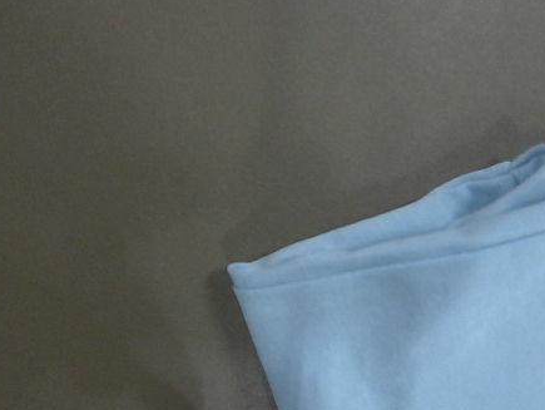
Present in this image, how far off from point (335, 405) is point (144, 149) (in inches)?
3.56

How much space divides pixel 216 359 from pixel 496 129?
10.7 cm

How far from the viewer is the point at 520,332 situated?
18.2cm

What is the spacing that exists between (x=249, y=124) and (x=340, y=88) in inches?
1.10

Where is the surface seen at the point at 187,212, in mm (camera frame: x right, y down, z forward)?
(-23, 2, 157)

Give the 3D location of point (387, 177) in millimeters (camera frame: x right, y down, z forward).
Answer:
(34, -8, 169)

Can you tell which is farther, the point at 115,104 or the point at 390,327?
the point at 390,327

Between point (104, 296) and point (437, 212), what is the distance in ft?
0.320

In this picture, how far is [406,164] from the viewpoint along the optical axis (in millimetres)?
170

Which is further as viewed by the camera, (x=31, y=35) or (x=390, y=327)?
(x=390, y=327)

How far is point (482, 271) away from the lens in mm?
176

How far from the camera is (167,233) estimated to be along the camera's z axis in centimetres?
15.6

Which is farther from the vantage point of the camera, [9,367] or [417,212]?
[417,212]

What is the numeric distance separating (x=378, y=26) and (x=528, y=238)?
0.080 meters

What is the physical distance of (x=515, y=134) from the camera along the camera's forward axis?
0.178 meters

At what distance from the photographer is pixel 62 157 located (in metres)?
0.148

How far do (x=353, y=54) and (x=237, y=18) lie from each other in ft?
0.113

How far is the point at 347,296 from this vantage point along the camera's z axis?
0.556 ft

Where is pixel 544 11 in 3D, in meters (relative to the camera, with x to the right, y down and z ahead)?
(0.084, -0.060, 0.176)

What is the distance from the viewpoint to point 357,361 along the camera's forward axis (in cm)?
17.1

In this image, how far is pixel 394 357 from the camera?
17.3cm
